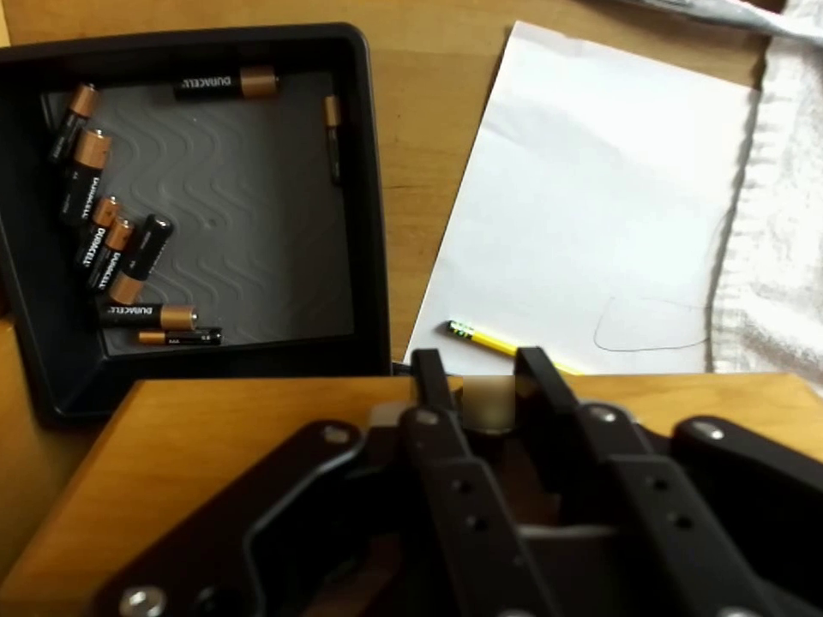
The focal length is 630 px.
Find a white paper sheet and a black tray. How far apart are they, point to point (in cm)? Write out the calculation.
White paper sheet: pixel (576, 258), depth ≈ 34.2 cm
Black tray: pixel (302, 320), depth ≈ 33.9 cm
Offset across the image ≈ 15.3 cm
Depth offset = 34.2 - 33.9 = 0.3 cm
Distance = √(offset across the image² + depth offset²) = √(15.3² + 0.3²) = 15.3 cm
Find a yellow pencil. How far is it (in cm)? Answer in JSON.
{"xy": [454, 326], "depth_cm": 35.6}
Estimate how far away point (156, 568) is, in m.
0.088
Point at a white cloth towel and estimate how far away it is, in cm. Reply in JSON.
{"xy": [808, 320], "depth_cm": 35.5}
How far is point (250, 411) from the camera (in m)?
0.171
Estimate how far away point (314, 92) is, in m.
0.297
